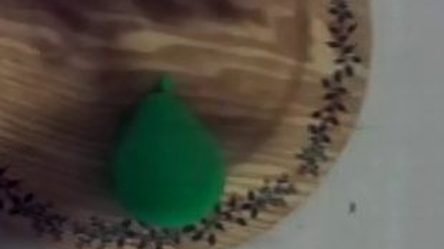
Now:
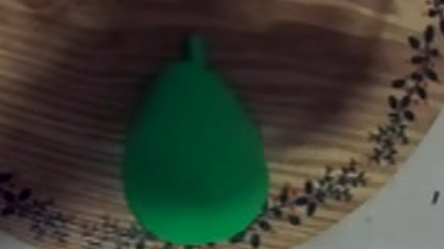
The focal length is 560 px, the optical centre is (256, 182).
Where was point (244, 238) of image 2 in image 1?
[203, 236]
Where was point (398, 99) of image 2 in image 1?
[317, 126]
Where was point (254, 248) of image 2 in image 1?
[211, 245]
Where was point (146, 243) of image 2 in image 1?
[126, 240]
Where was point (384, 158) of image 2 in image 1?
[309, 171]
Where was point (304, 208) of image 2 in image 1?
[248, 212]
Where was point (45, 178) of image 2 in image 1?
[45, 185]
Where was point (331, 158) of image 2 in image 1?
[268, 172]
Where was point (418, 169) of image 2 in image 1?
[337, 183]
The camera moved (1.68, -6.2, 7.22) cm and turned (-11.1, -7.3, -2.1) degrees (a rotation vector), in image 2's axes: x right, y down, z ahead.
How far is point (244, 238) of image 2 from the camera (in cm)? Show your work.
Same point in image 1: (203, 236)
Lens distortion: small
Corrected for the turn = (203, 236) rotated by (11.1, 7.3, 2.1) degrees = (275, 126)
Parallax in y = 126 − 238 = -112 px
Pixels from centre = 126 − 182 = -56 px
Depth = (focal length × move down − pixels from centre × move ahead) ÷ parallax = (560 × (-6.2) − (-56) × 7.22) ÷ (-112) = (-3472 − (-404.32)) ÷ (-112) = -3067.68 ÷ (-112) = 27.4 cm
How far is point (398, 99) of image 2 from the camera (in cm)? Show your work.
Same point in image 1: (317, 126)
Lens distortion: too large to triangulate
Depth by eye ≈ 27.1 cm
